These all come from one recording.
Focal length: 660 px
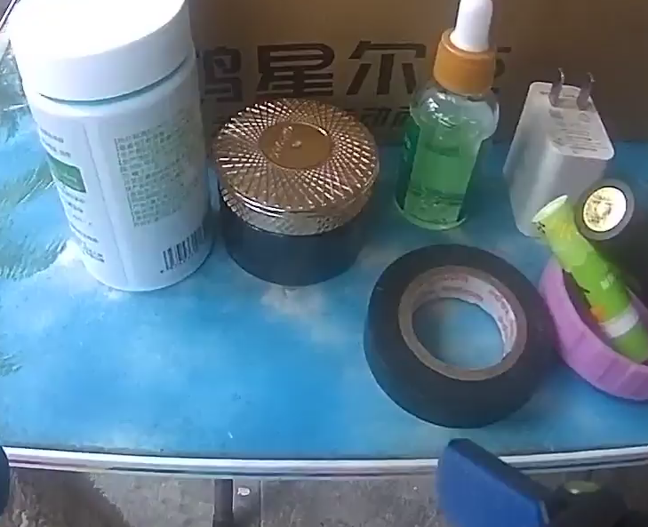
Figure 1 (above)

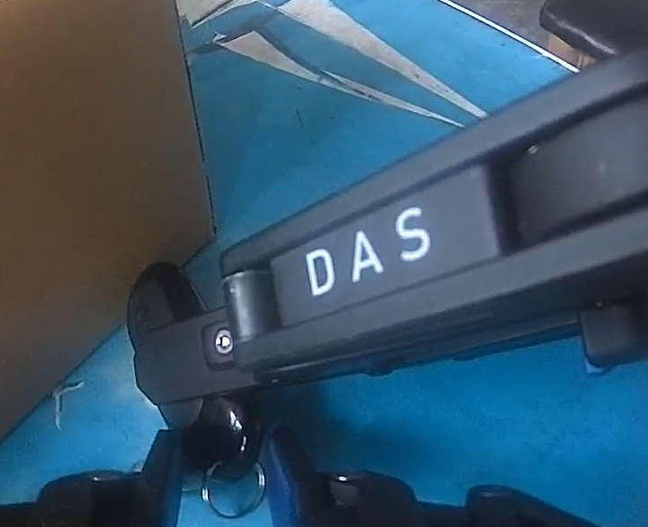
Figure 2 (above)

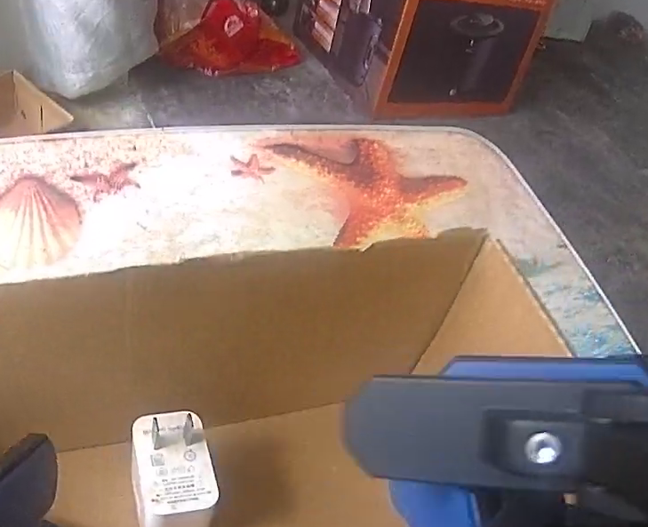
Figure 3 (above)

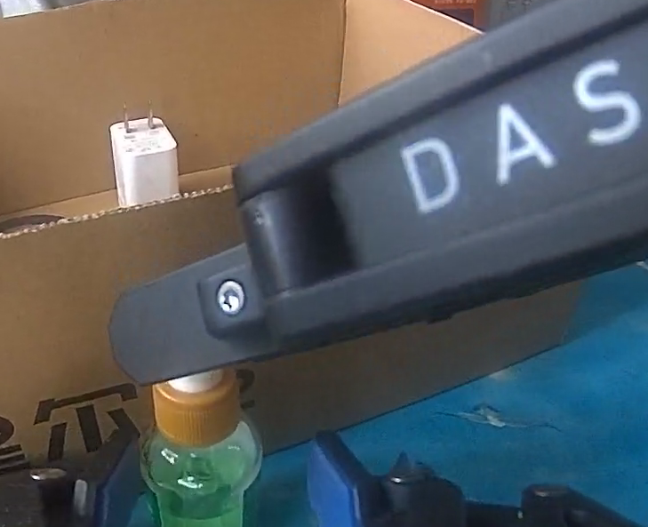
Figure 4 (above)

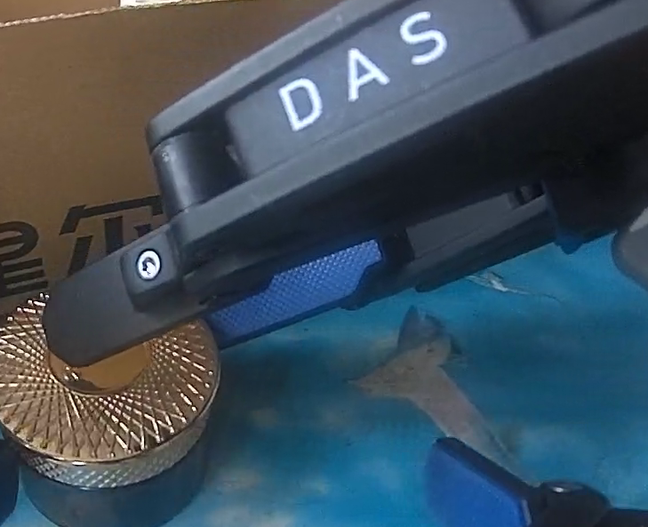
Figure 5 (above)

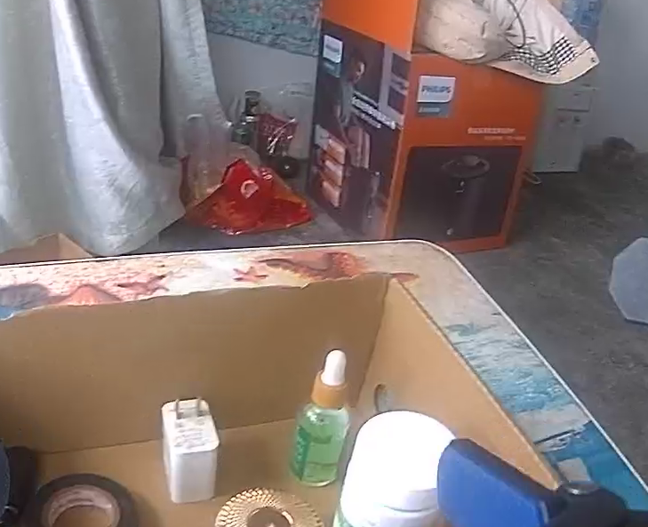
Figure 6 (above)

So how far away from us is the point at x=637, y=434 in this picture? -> 1210 mm
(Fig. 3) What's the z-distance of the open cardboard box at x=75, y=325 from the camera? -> 238 mm
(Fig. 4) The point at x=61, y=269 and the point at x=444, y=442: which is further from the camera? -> the point at x=444, y=442
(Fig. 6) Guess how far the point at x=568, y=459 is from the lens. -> 474 mm
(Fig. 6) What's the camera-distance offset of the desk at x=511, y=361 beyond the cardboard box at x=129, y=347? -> 187 mm
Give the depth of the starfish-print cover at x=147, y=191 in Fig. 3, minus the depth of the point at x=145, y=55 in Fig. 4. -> 80 mm
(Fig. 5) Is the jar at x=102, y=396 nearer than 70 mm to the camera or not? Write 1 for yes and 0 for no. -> 0
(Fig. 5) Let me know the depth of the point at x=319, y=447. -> 201 mm
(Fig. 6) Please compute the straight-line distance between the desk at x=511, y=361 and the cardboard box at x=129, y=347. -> 344 mm
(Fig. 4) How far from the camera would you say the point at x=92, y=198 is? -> 370 mm
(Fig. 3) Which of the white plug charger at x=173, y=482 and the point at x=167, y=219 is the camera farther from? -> the point at x=167, y=219
